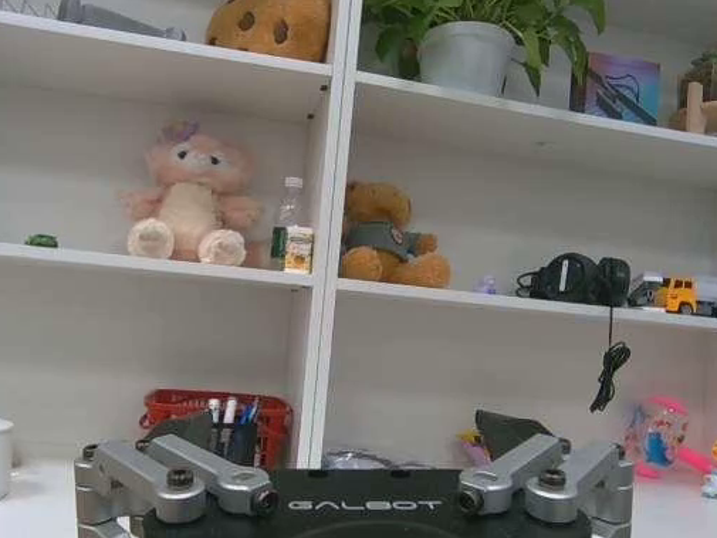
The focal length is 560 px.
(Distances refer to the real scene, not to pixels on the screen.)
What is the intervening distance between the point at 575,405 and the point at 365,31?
3.013 feet

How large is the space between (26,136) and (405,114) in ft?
2.326

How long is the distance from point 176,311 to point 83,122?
40.2 cm

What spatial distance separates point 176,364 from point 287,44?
621mm

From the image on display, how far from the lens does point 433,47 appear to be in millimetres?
1020

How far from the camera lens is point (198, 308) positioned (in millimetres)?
1063

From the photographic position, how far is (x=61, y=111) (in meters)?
1.023

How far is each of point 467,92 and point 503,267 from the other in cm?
41.2

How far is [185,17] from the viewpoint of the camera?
1.083 metres

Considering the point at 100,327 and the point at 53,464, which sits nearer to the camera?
the point at 53,464

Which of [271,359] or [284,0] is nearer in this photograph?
[284,0]

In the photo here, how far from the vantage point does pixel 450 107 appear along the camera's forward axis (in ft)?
3.301

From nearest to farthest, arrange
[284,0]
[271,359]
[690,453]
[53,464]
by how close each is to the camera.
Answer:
1. [53,464]
2. [284,0]
3. [271,359]
4. [690,453]

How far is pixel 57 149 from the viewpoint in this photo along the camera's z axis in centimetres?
101.7

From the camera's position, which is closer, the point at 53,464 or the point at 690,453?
the point at 53,464

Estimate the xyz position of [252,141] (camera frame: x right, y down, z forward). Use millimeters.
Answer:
(-214, -255, 1112)

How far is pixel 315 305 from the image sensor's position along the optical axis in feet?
2.906

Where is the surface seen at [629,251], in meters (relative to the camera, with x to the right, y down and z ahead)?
(0.619, -0.037, 1.317)

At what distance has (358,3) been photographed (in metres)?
0.944

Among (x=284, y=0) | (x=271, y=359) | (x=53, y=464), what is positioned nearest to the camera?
(x=53, y=464)

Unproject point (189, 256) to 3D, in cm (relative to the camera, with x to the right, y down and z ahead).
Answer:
(-28.6, -2.1, 92.5)

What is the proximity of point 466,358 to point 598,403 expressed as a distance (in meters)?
0.274

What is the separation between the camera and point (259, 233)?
1082 millimetres
